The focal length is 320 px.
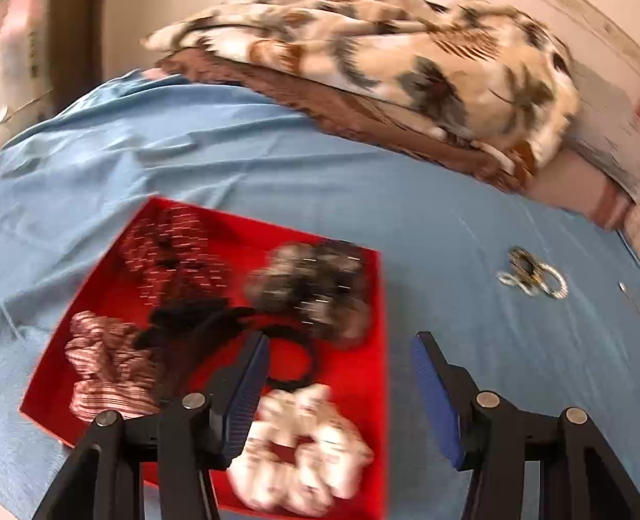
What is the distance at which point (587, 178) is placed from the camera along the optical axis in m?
0.543

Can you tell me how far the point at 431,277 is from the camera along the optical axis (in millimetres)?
339

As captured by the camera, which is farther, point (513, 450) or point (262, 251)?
point (262, 251)

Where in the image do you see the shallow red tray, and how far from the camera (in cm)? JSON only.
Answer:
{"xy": [379, 302], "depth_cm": 25.2}

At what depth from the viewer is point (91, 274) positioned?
200 mm

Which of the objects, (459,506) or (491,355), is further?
(491,355)

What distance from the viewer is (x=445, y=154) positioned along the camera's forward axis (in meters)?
0.547

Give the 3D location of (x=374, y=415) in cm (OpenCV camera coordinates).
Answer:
(3.6, 10.7, 19.5)

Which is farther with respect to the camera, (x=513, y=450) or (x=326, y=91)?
(x=326, y=91)

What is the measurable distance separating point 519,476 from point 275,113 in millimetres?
578

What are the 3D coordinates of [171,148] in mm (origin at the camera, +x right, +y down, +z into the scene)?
(-215, -159, 395)

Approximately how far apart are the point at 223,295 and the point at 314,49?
46.2cm

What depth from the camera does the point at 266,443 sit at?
0.162m

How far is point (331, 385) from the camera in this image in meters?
0.224

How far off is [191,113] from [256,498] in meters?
0.560

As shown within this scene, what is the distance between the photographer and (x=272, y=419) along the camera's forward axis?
167mm

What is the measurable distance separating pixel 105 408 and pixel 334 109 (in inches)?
22.13

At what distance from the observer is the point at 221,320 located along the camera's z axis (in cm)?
21.4
